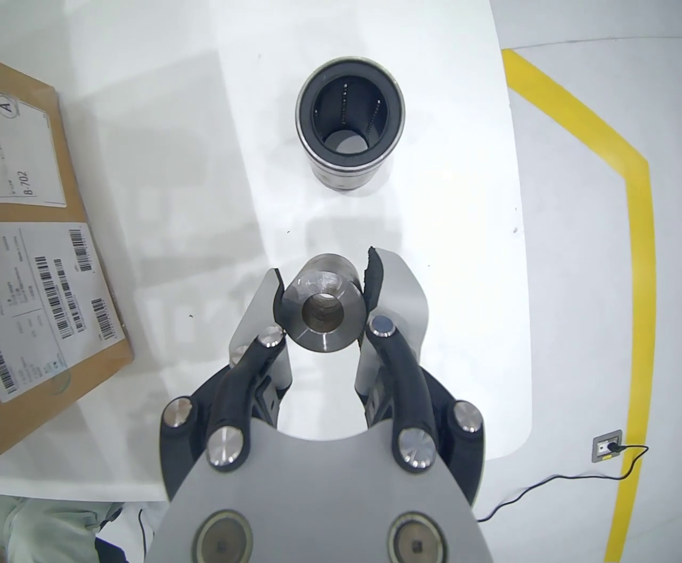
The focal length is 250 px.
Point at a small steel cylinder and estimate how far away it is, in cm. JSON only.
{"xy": [325, 312], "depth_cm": 10.2}
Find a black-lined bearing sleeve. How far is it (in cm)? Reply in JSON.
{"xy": [350, 139], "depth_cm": 18.1}
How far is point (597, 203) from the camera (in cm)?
72.1
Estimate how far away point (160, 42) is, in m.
0.173
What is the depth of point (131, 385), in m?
0.223
